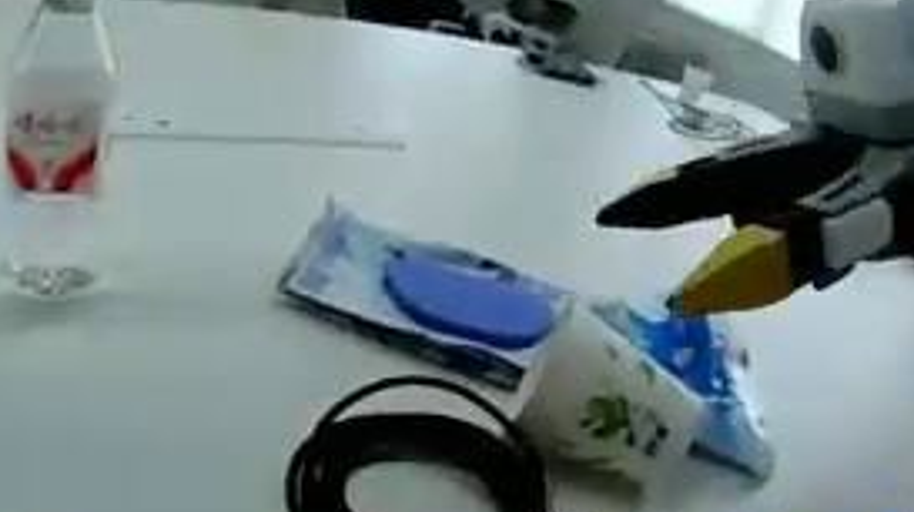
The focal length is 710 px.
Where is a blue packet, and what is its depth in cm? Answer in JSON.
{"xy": [698, 349], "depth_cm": 41.7}
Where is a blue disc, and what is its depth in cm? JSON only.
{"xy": [453, 299], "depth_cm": 42.7}
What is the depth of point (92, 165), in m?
0.318
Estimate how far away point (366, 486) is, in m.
0.292
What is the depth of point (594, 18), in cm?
225.7
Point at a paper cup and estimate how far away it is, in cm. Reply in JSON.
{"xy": [600, 406], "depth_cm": 30.5}
